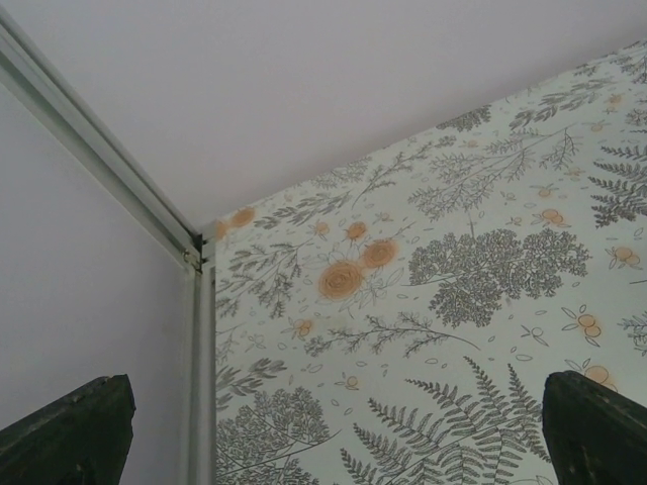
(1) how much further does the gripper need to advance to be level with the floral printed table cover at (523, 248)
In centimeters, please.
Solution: Approx. 23.2 centimeters.
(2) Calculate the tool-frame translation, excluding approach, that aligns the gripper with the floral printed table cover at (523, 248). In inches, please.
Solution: The gripper should go 5.7 inches to the right and 2.9 inches down.
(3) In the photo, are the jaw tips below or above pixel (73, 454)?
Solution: The jaw tips appear above pixel (73, 454) in the photo.
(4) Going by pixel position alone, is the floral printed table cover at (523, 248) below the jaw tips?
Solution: No.
